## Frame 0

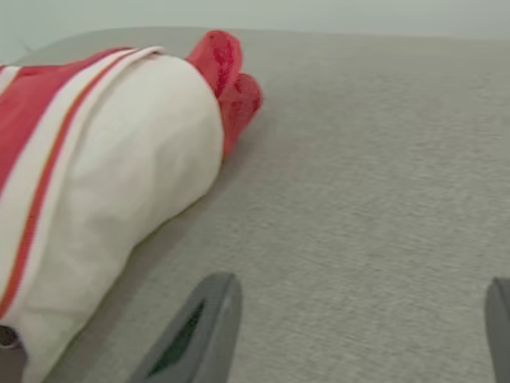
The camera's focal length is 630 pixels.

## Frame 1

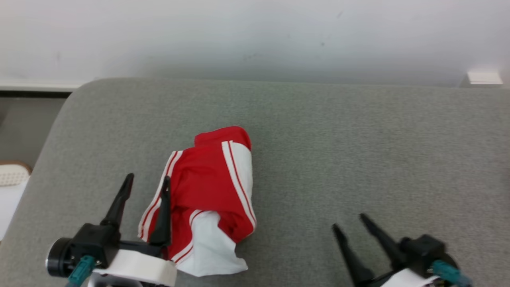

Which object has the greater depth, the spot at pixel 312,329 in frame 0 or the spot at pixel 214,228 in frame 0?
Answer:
spot at pixel 214,228 in frame 0
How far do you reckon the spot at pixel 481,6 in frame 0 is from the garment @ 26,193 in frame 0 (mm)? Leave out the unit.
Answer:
544
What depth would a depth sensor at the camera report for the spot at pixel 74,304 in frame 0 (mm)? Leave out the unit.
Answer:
241
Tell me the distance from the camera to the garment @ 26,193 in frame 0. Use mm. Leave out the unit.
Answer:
228
